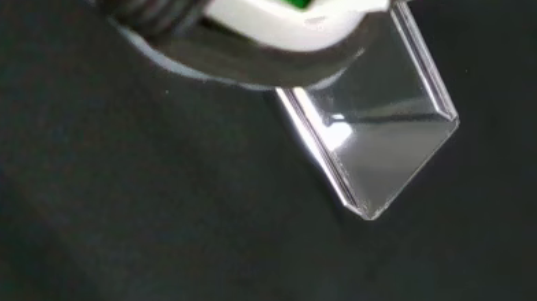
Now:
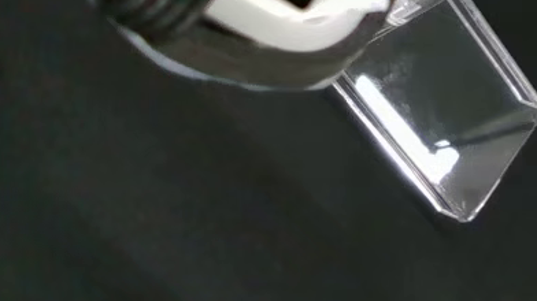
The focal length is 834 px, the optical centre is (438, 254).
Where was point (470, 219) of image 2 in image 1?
[374, 218]
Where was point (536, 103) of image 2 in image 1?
[452, 116]
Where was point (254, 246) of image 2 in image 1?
[159, 214]
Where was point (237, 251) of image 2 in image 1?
[142, 216]
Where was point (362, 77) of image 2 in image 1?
hidden
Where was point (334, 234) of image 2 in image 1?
[241, 213]
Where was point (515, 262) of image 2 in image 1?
[408, 264]
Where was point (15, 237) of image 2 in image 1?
out of view
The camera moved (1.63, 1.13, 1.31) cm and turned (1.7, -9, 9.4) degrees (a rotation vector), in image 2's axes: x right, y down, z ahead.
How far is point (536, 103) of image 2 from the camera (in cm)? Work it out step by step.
In image 1: (452, 116)
Lens distortion: small
With the camera's turn undone = (452, 116) rotated by (-1.7, 9, -9.4) degrees = (562, 128)
Parallax in x = 562 - 536 = 26 px
Pixels from centre = 562 - 438 = 124 px
Depth = (focal length * move right - pixels from centre * move ahead) / parallax = (834 * 1.63 - 124 * 1.31) / 26 = (1359.42 - 162.44) / 26 = 1196.98 / 26 = 46.0 cm
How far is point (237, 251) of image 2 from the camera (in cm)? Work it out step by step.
In image 1: (142, 216)
Lens distortion: small
With the camera's turn undone = (142, 216) rotated by (-1.7, 9, -9.4) degrees = (282, 278)
Parallax in x = 282 - 237 = 45 px
Pixels from centre = 282 - 438 = -156 px
Depth = (focal length * move right - pixels from centre * move ahead) / parallax = (834 * 1.63 - (-156) * 1.31) / 45 = (1359.42 - (-204.36)) / 45 = 1563.78 / 45 = 34.8 cm
